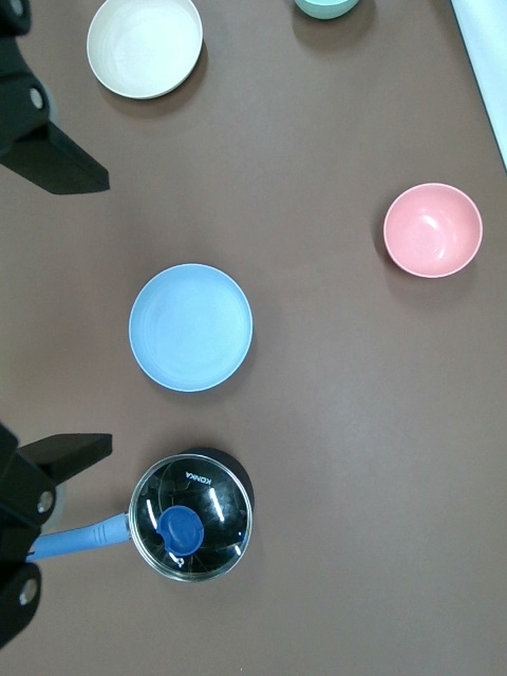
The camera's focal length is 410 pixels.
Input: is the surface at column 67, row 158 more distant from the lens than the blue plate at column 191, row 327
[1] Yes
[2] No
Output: [2]
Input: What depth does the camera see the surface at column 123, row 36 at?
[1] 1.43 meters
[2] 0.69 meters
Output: [2]
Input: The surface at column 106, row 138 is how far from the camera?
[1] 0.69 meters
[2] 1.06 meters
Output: [1]
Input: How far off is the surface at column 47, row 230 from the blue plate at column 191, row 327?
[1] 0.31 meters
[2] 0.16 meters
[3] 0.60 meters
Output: [1]
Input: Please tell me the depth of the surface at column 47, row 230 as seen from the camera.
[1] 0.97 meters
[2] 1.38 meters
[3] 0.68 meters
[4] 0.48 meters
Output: [3]
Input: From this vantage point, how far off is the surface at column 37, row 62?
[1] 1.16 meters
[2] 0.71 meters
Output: [2]
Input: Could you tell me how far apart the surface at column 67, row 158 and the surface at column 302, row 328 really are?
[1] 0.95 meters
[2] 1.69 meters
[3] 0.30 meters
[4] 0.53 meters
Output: [4]
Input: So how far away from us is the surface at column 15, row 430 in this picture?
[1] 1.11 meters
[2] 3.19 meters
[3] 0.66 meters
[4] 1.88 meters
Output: [3]
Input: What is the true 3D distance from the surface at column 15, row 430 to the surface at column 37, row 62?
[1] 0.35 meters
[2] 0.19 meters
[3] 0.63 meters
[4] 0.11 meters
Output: [3]
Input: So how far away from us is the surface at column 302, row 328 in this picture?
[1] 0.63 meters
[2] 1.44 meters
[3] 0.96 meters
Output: [1]
